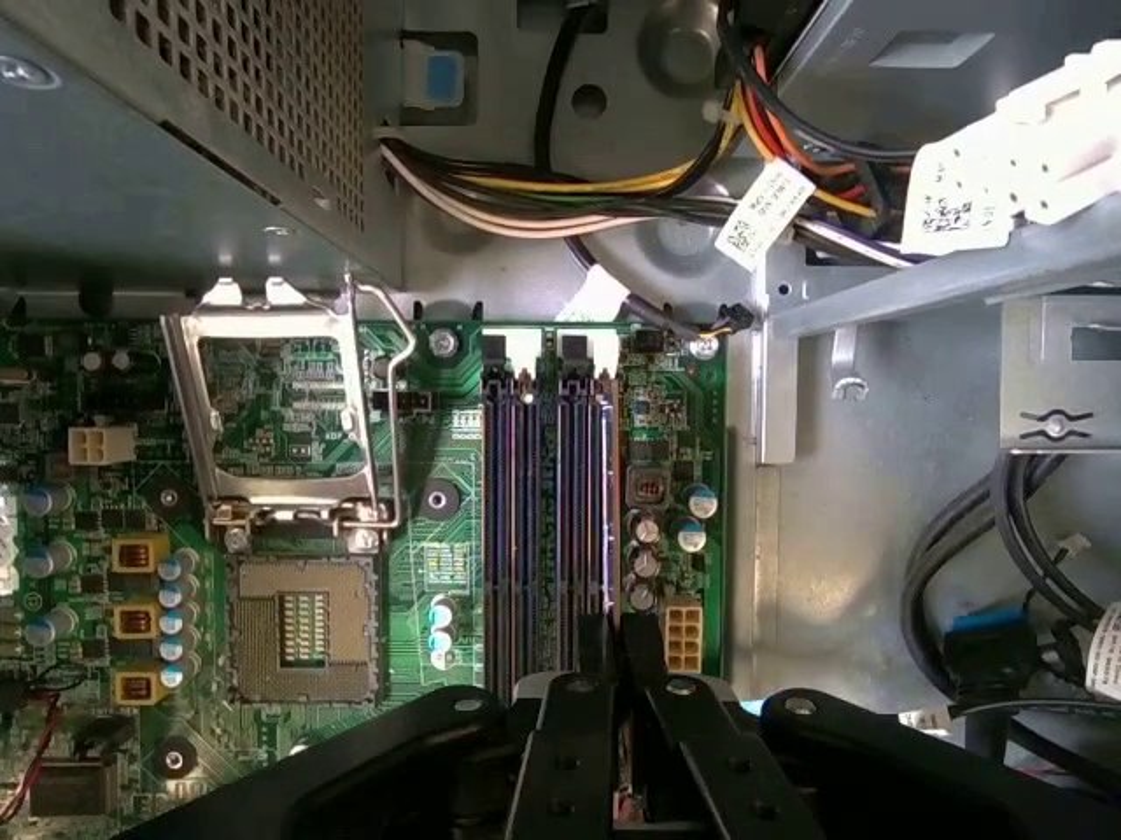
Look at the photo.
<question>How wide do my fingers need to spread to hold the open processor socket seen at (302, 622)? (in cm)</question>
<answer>4 cm</answer>
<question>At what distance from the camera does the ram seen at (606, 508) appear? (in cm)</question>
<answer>18 cm</answer>
